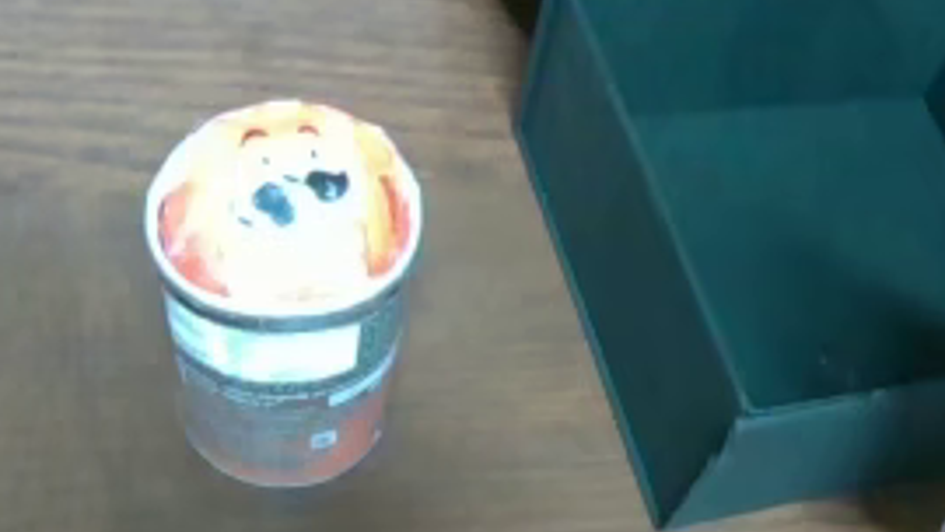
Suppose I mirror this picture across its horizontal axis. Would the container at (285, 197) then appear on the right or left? left
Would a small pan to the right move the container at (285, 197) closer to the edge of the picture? yes
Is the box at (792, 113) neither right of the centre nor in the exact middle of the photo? no
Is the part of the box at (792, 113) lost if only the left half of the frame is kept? yes
